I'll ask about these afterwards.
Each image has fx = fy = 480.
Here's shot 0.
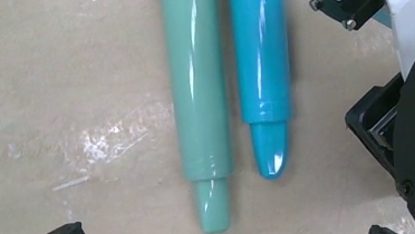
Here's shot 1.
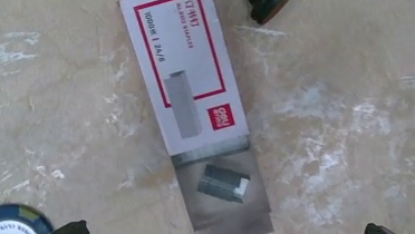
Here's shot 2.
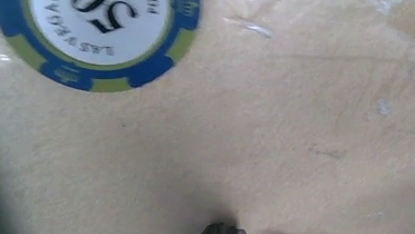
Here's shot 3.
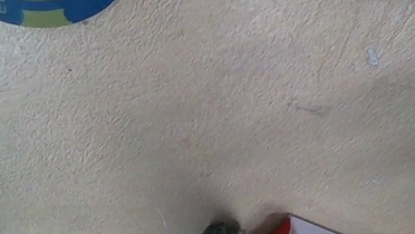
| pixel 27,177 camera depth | 4.9in |
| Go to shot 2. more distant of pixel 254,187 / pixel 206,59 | pixel 254,187 |
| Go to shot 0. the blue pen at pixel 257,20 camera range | 11.2in |
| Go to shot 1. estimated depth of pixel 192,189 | 8.8in |
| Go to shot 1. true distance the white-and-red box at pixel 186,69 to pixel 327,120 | 2.8in |
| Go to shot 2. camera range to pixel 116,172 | 5.0in |
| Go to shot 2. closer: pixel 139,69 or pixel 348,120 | pixel 139,69 |
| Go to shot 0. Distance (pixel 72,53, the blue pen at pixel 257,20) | 4.9in |
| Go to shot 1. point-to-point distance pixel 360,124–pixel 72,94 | 5.3in |
